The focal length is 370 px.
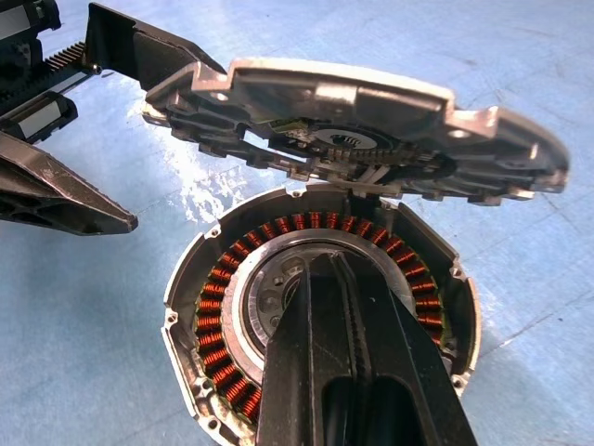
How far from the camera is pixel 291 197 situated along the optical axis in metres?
0.140

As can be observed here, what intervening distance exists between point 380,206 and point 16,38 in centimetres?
14.3

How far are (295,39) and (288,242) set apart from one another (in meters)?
0.220

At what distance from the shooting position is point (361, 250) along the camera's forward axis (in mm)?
128

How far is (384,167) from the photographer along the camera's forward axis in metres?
0.102

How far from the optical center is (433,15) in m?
0.293

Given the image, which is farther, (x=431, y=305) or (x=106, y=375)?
(x=106, y=375)

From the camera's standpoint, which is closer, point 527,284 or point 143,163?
point 527,284

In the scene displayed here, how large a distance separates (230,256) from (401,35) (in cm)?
23.9

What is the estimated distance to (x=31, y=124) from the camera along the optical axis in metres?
0.138

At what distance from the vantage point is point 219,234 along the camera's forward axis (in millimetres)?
132

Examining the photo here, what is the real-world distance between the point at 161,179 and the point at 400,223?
137 mm

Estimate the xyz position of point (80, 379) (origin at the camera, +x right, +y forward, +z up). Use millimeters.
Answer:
(-81, 138, -60)

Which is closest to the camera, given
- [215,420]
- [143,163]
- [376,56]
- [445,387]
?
[445,387]

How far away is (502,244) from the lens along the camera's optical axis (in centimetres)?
15.9

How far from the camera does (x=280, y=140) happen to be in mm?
101

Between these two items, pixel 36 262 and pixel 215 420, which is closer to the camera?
pixel 215 420

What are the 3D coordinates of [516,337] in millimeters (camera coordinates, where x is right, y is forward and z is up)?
(83, 134, -43)

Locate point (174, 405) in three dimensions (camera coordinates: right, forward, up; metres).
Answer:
(-0.042, 0.129, -0.065)

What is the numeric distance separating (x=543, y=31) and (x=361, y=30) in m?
0.131

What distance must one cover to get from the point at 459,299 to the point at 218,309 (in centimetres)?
7.7

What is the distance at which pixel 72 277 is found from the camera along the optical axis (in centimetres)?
16.8

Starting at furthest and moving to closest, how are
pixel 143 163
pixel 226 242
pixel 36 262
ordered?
pixel 143 163, pixel 36 262, pixel 226 242
